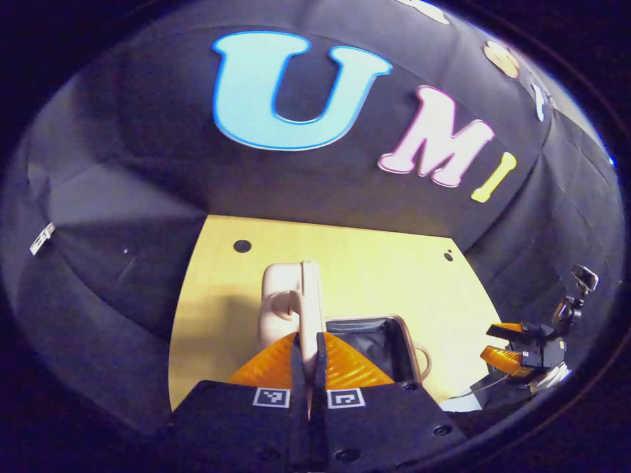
In this photo, of the spot at pixel (376, 190) and the spot at pixel (422, 106), the one closer to the camera is the spot at pixel (422, 106).
In camera coordinates, the spot at pixel (252, 212) has a depth of 63 cm.
By my estimate, the spot at pixel (482, 189) is 58 cm from the camera.
The camera depth at the spot at pixel (305, 222) is 69 cm.
